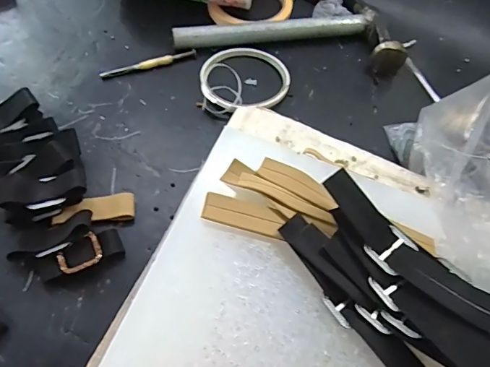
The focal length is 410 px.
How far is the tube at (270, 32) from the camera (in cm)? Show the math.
Edges: (172, 38), (366, 25)
True size across the view ≈ 20.2 cm
Size in pixels = √((366 − 172)² + (38 − 25)²) = 194 px
Depth = focal length × true size ÷ size in pixels = 410 × 20.2 ÷ 194 = 42.7 cm
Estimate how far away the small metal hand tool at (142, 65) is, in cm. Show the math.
Edges: (99, 76), (196, 52)
True size across the view ≈ 9.7 cm
Size in pixels = √((196 − 99)² + (76 − 52)²) = 100 px
Depth = focal length × true size ÷ size in pixels = 410 × 9.7 ÷ 100 = 39.8 cm
